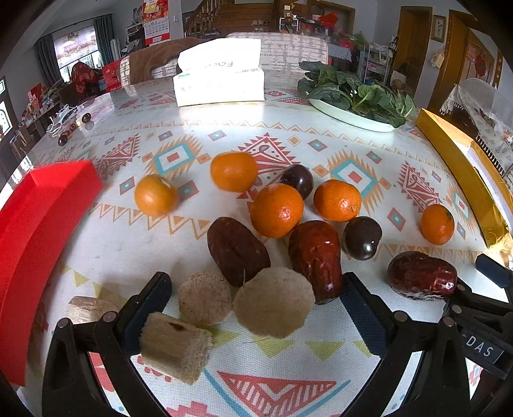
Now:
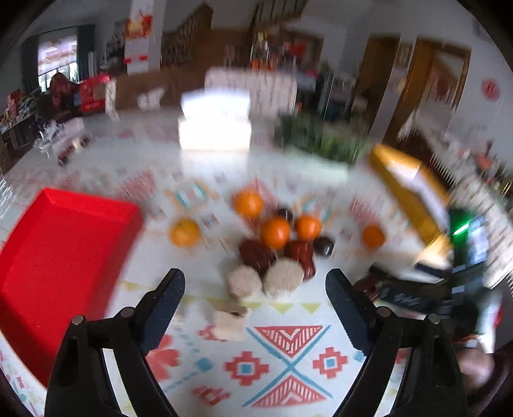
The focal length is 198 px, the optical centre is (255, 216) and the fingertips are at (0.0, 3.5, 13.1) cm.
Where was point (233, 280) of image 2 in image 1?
[184, 296]
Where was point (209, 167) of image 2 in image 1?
[206, 124]
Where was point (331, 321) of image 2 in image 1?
[352, 374]
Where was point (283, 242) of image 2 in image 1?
[290, 225]
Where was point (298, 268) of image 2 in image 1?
[305, 286]
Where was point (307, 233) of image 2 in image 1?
[337, 209]
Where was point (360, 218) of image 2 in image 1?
[415, 195]
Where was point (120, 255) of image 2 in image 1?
[56, 231]
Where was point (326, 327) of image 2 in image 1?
[342, 384]
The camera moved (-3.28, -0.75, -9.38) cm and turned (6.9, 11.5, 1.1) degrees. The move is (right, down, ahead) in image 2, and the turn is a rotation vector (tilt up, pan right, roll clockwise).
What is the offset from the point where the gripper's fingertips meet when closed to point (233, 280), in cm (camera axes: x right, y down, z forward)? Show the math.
Same point in image 1: (184, 296)
Lens distortion: noticeable, but triangulation still works here
Without the rotation = (184, 296) rotated by (-6.9, -11.5, -1.1) degrees = (131, 338)
Shift in x = 131 - 233 = -102 px
Pixels from centre = 131 - 255 = -124 px
Depth = (focal length · move right - pixels from centre · move ahead) / shift = (198 · (-3.28) - (-124) · (-9.38)) / (-102) = (-649.44 - 1163.12) / (-102) = -1812.56 / (-102) = 17.8 cm
Right of the camera ≈ -2.1 cm
Down from the camera ≈ 6.0 cm
Offset = (right, down, depth) - fingertips = (-2.1, 6.0, 17.8) - (0.0, 3.5, 13.1) = (-2.1, 2.5, 4.7) cm
Between the fingers? no
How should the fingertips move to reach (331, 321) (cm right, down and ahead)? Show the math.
Same point in image 1: (352, 374)
Lens distortion: too large to triangulate
Depth ≈ 16.7 cm
Right of the camera ≈ 7.5 cm
Down from the camera ≈ 10.5 cm
Offset = (right, down, depth) - fingertips = (7.5, 10.5, 16.7) - (0.0, 3.5, 13.1) = (7.5, 7.0, 3.6) cm
Between the fingers? no
